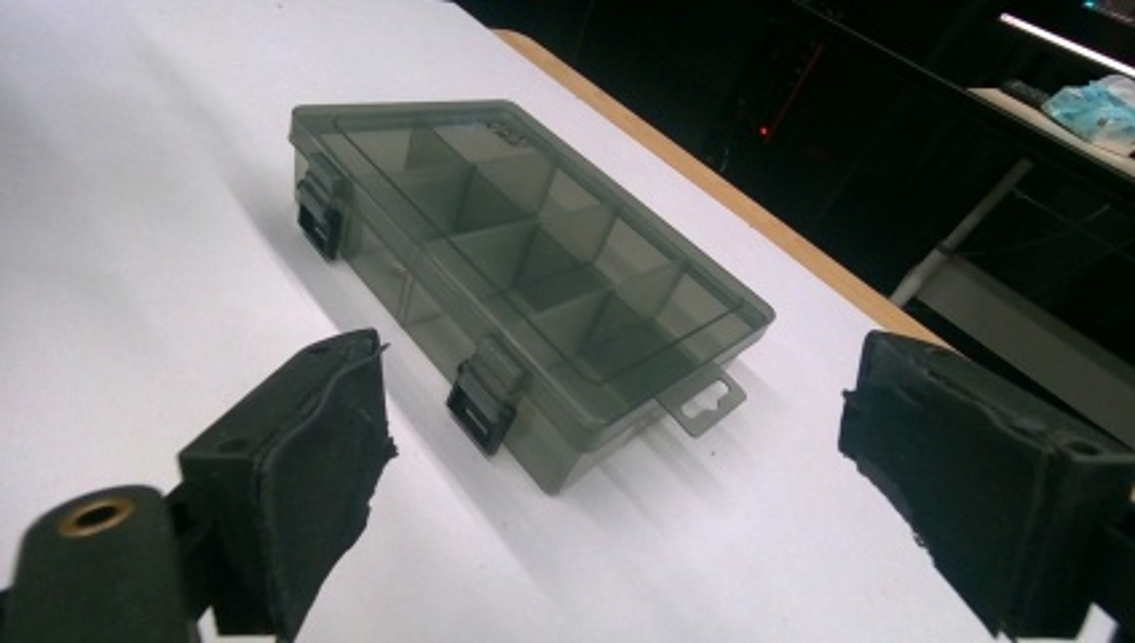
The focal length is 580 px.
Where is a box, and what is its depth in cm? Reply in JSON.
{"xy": [576, 317], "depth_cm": 23.6}
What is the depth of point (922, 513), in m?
0.081
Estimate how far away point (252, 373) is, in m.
0.204
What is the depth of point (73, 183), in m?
0.241
